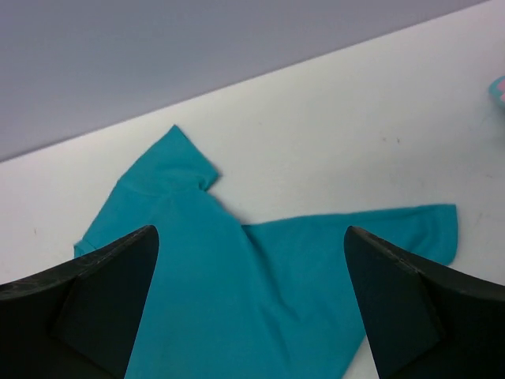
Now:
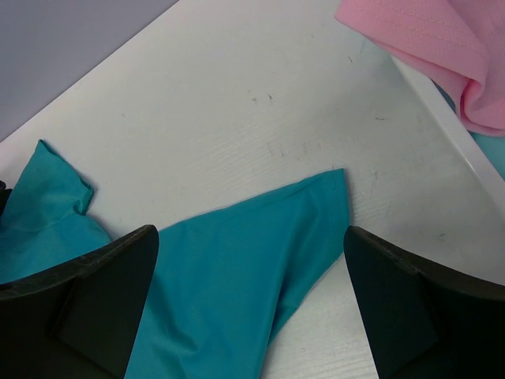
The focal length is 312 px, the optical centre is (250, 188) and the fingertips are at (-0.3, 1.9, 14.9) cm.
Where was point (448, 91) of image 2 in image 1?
out of view
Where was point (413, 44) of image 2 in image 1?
out of view
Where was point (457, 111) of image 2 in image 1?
out of view
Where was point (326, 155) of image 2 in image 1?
[440, 192]
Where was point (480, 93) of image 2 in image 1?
out of view
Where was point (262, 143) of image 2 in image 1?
[385, 172]
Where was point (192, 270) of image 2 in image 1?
[304, 257]
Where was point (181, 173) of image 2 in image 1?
[307, 178]
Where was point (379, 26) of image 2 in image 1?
out of view
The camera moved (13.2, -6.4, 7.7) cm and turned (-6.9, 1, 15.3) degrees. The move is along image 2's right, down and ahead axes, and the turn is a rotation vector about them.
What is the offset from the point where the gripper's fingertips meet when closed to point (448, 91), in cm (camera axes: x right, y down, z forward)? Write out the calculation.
In image 1: out of view, so can't triangulate
Depth by eye ≈ 16.6 cm
Right of the camera ≈ 10.7 cm
Down from the camera ≈ -5.2 cm
From the fingertips = (right, down, depth) − fingertips = (10.7, -5.2, 16.6) − (-0.3, 1.9, 14.9) = (11.0, -7.1, 1.7) cm
Between the fingers? no
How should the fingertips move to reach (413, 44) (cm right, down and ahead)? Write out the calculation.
In image 1: out of view, so can't triangulate
Depth by eye ≈ 16.5 cm
Right of the camera = (x − centre x) × depth / focal length = (413 − 250) × 16.5 / 312 = 8.6 cm
Down from the camera = (y − centre y) × depth / focal length = (44 − 188) × 16.5 / 312 = -7.6 cm
From the fingertips = (right, down, depth) − fingertips = (8.6, -7.6, 16.5) − (-0.3, 1.9, 14.9) = (8.9, -9.5, 1.6) cm
Between the fingers? no
